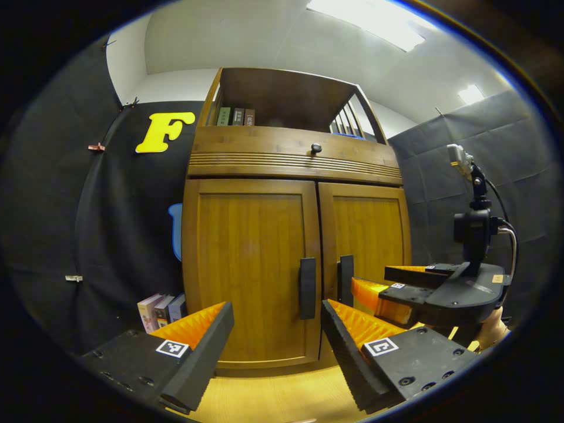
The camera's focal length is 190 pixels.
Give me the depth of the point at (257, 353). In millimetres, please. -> From the lens, the point at (257, 353) is about 311 millimetres away.
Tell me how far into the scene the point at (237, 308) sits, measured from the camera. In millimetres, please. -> From where the picture was taken, the point at (237, 308) is about 326 millimetres away.
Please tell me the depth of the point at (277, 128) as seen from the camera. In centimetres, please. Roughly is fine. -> The point at (277, 128) appears at a camera distance of 43 centimetres.
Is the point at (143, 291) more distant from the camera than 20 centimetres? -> Yep
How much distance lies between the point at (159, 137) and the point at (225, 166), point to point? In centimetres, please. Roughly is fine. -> The distance separating the point at (159, 137) and the point at (225, 166) is roughly 70 centimetres.
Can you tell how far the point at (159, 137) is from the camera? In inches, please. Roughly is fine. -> The camera is separated from the point at (159, 137) by 29 inches.
